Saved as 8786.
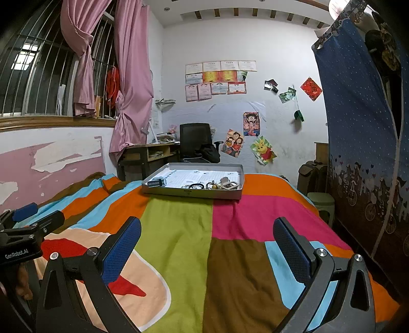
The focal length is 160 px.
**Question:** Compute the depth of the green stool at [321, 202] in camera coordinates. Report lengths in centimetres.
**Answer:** 90.1

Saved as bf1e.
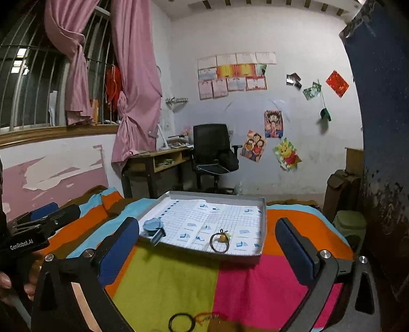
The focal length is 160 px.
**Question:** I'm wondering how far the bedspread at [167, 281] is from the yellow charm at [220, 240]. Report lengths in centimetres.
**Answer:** 16.3

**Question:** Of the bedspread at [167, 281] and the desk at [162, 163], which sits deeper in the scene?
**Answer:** desk

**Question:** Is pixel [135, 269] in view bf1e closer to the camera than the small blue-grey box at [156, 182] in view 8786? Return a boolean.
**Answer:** True

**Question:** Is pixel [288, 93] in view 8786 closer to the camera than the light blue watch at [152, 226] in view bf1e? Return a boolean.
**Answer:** False

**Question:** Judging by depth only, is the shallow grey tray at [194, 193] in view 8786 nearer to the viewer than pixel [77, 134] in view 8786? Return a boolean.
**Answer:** True

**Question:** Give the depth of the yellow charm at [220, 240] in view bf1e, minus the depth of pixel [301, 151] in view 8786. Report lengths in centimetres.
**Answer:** -177.5

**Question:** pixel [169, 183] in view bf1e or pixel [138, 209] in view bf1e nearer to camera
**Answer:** pixel [138, 209] in view bf1e

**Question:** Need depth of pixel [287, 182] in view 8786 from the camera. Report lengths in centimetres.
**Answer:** 58.9

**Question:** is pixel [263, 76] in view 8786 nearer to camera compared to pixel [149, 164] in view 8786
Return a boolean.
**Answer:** False

